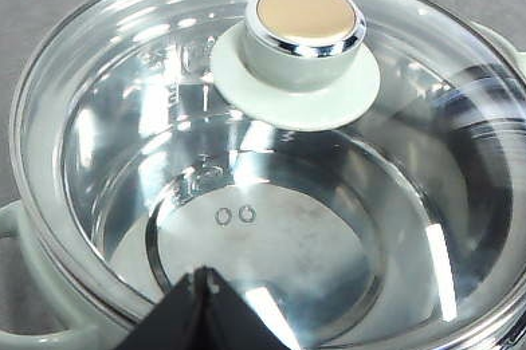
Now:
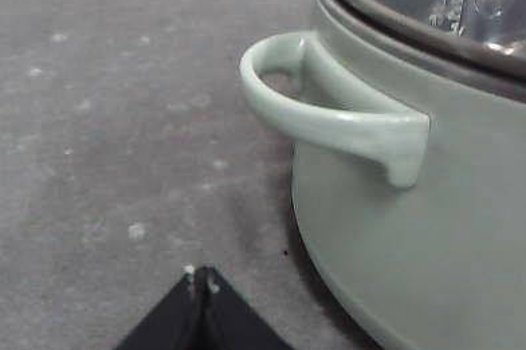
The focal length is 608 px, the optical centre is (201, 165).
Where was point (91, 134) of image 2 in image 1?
out of view
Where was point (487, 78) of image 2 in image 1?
[122, 323]
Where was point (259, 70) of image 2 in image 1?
out of view
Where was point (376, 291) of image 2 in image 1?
out of view
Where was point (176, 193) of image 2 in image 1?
out of view
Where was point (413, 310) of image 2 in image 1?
out of view
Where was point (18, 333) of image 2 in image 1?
out of view
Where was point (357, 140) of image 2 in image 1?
out of view
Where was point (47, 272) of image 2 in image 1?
out of view
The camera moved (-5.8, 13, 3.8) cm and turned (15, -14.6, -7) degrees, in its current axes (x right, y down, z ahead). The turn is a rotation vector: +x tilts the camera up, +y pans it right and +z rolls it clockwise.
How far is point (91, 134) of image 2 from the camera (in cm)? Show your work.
Same point in image 1: out of view, so can't triangulate
Estimated depth ≈ 41.1 cm
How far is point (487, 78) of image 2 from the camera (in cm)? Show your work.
Same point in image 1: (122, 323)
Lens distortion: small
Without the rotation = (122, 323) rotated by (-15, 14.6, 7) degrees = (247, 506)
Disparity in y = 506 − 78 = 428 px
Pixels from centre = 506 − 165 = 341 px
Depth = (focal length × move down − pixels from centre × move ahead) / disparity = (608 × 13 − 341 × 3.8) / 428 = (7904 − 1295.8) / 428 = 6608.2 / 428 = 15.4 cm
